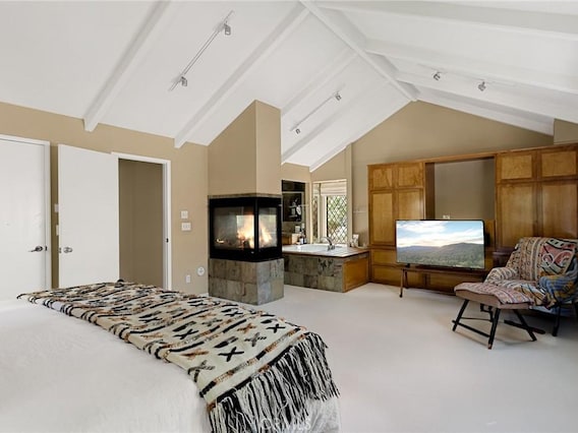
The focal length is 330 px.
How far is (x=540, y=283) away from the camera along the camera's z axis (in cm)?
337

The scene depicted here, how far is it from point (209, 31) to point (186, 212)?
2445mm

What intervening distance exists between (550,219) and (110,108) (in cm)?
545

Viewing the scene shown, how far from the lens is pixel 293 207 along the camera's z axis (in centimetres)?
699

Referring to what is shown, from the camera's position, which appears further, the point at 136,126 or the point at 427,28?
the point at 136,126

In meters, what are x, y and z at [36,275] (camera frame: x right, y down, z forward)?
(-2.60, 0.61, 3.28)

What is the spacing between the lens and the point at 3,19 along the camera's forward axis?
246 cm

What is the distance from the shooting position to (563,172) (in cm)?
413

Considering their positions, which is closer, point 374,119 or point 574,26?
point 574,26

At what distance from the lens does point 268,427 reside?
1.19 m

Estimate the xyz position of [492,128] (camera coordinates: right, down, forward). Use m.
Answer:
(3.13, -1.36, 5.22)

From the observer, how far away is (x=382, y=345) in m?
3.12

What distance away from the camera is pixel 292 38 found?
3695 mm

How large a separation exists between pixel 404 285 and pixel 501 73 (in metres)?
3.45

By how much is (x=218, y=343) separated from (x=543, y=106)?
4416mm

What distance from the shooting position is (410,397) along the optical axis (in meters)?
2.23

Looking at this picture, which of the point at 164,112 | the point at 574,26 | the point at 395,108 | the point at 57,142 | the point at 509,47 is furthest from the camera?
the point at 395,108

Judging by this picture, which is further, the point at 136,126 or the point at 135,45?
the point at 136,126

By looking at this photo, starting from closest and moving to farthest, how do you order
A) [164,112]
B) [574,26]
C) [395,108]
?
[574,26], [164,112], [395,108]

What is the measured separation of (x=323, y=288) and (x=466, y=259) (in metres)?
2.11

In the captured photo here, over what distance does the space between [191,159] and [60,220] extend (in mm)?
1983

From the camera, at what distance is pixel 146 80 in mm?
3473

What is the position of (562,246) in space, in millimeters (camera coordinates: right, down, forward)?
(2898, 319, 3614)
